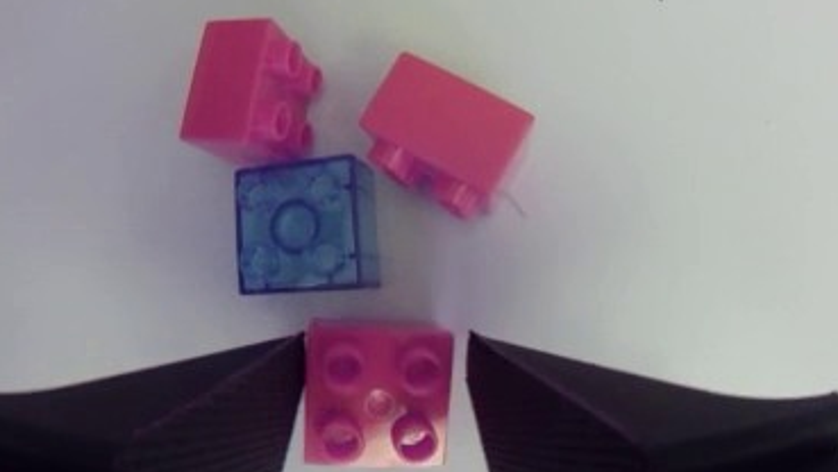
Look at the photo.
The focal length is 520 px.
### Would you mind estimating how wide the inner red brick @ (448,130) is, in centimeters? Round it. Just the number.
3

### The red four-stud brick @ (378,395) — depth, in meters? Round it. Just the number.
0.13

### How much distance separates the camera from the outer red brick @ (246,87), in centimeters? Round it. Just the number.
11

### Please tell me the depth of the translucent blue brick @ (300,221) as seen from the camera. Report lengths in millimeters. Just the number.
118

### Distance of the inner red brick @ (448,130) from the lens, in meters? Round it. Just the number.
0.10

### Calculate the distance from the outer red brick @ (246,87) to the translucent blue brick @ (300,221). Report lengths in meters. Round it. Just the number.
0.03

